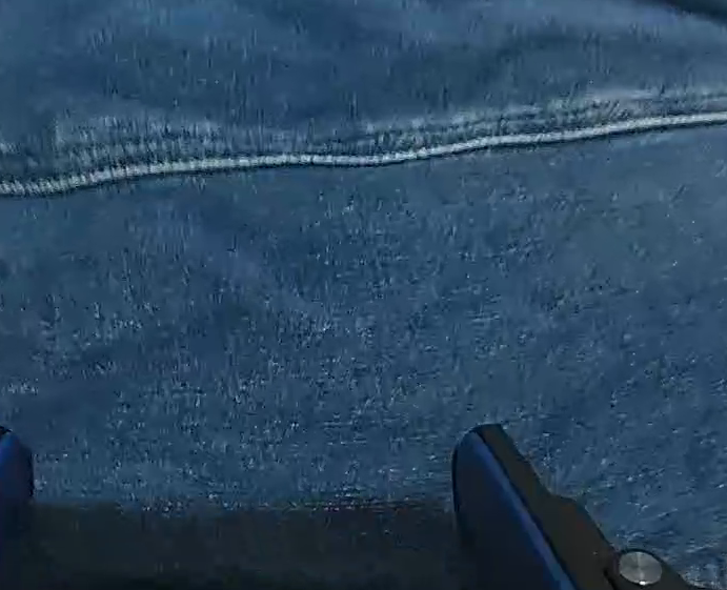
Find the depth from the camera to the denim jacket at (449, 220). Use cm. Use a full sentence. From the lens, the denim jacket at (449, 220) is about 14.0 centimeters away.
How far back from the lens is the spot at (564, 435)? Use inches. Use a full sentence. The spot at (564, 435) has a depth from the camera of 4.9 inches.
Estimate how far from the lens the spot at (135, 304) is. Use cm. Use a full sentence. In camera coordinates, the spot at (135, 304) has a depth of 12.6 centimeters.
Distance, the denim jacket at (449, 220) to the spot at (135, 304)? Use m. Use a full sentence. The segment joining the denim jacket at (449, 220) and the spot at (135, 304) has a length of 0.069 meters.
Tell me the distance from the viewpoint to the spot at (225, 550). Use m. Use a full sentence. Measured from the camera, the spot at (225, 550) is 0.111 meters away.
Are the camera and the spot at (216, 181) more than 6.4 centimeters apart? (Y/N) Y.
